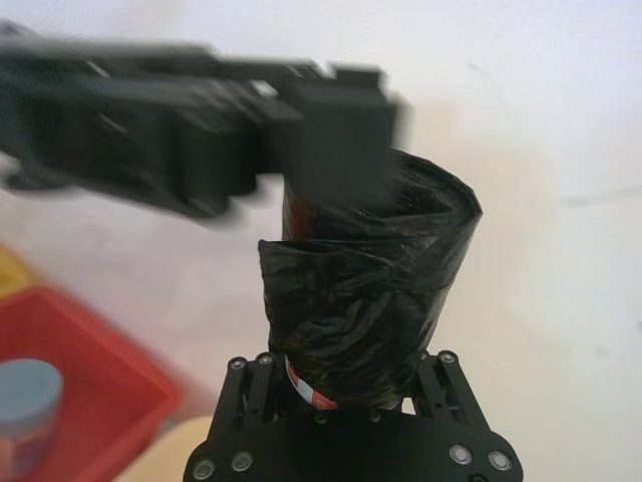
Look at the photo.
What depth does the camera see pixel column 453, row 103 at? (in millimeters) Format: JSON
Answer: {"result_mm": 218}
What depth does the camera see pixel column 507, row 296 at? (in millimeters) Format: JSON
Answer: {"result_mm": 235}
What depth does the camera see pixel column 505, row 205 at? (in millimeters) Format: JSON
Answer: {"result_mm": 222}
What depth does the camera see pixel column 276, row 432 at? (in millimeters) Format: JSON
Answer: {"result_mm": 107}
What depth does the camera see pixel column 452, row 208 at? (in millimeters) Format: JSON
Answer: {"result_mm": 102}
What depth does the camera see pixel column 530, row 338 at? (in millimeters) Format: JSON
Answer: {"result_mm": 236}
